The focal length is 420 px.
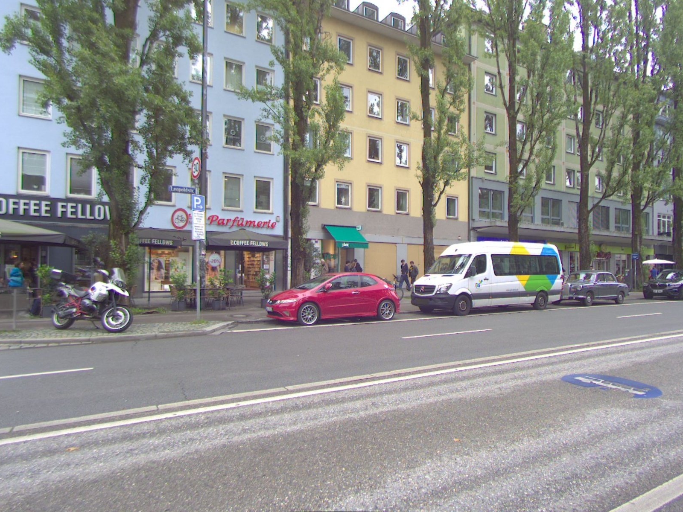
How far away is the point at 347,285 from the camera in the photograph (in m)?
12.3

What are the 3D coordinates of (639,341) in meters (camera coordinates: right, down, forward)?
(5.53, 1.51, 7.80)

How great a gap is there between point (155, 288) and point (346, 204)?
11600 mm

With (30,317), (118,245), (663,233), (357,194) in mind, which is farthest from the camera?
(663,233)

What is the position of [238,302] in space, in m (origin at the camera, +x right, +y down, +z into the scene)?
(-3.98, 1.74, 16.29)

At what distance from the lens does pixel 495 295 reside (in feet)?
50.0

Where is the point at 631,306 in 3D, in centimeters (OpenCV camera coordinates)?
(1108, 185, 1609)

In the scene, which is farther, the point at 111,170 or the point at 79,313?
the point at 111,170

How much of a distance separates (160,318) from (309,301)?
404 cm

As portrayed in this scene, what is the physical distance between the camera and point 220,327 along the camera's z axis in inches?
413

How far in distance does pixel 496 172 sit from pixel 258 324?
26.7 m

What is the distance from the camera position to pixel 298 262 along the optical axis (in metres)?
17.2

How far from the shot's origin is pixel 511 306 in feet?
54.7

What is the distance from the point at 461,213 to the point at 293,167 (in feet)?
56.7

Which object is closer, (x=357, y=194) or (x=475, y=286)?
(x=475, y=286)

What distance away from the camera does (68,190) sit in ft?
60.2

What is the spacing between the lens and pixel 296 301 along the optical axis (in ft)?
37.5

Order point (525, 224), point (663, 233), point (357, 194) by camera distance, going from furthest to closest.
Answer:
point (663, 233), point (525, 224), point (357, 194)

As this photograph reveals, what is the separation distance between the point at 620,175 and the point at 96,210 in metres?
30.3

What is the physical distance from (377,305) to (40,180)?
17.9 m

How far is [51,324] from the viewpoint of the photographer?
32.4 feet

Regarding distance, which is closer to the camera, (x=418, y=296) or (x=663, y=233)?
(x=418, y=296)

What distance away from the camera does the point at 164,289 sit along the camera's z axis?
66.2ft
